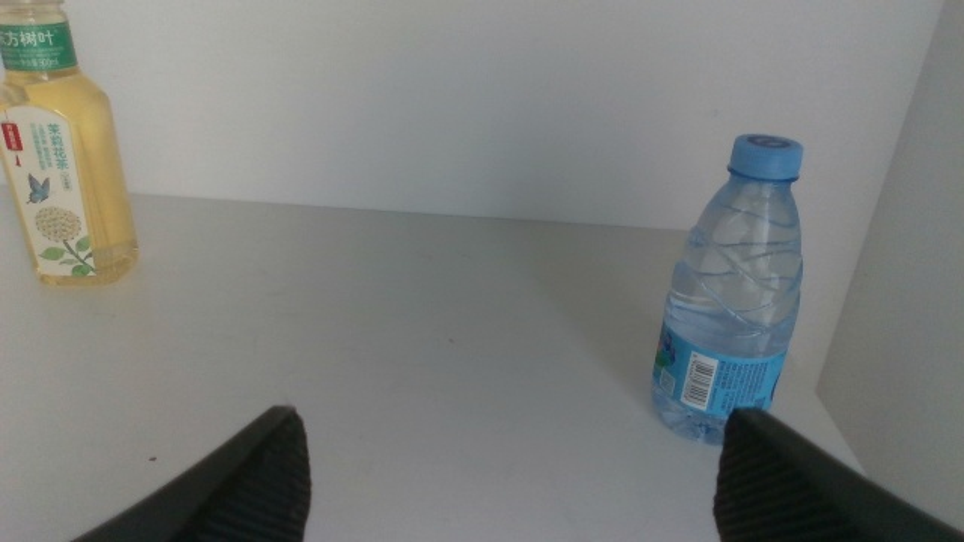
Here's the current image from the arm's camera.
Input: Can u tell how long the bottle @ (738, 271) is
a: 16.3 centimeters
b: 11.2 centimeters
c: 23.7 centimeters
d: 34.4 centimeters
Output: a
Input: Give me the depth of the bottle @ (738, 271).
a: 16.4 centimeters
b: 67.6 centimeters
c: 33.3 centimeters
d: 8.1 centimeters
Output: c
